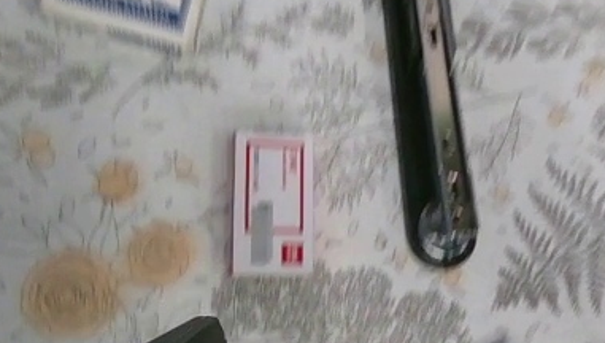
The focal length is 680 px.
Question: Point (505, 167) from point (300, 162), distance (millimeters)? Leave out the unit.
Answer: 115

Question: Estimate the distance between the camera and point (601, 94). [millimeters] Leave out the unit.
Answer: 383

Question: Tell me the distance from the viewpoint to point (30, 200). [millimeters] Leave out the unit.
Answer: 332

Question: Let me know whether point (505, 167) is farther from the camera than 200 mm.
Answer: yes

Question: need distance point (601, 94) to point (30, 200)
[millimeters] Leave out the unit.
Answer: 304

